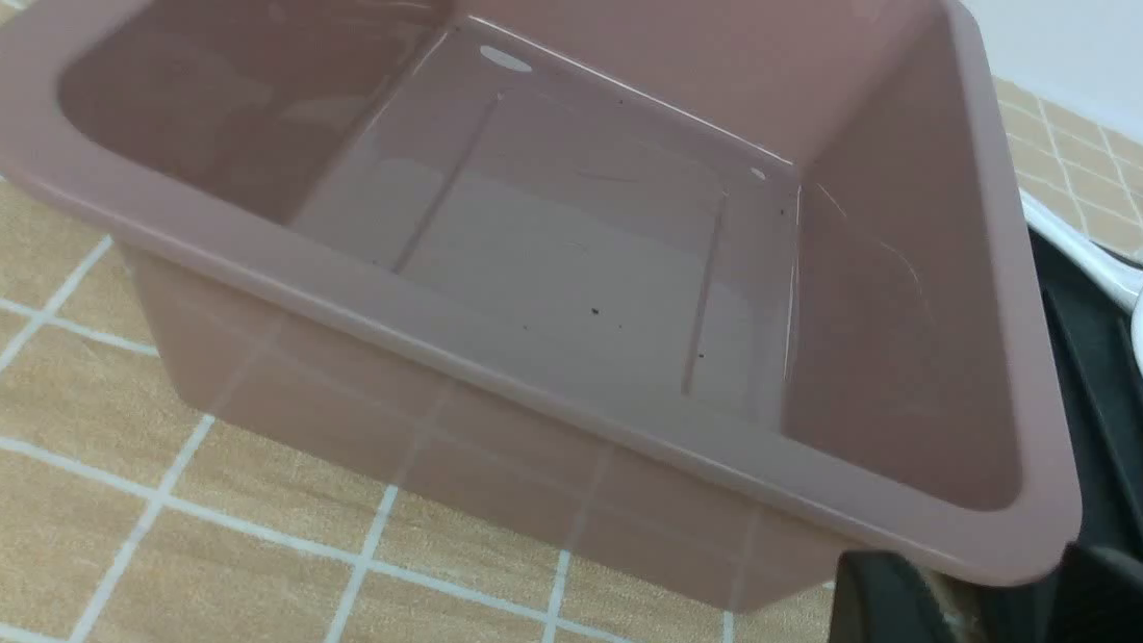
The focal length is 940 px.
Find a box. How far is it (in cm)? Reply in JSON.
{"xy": [574, 417], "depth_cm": 15.9}
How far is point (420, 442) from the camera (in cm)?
21.1
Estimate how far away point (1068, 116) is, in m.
0.591
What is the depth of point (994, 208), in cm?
26.3
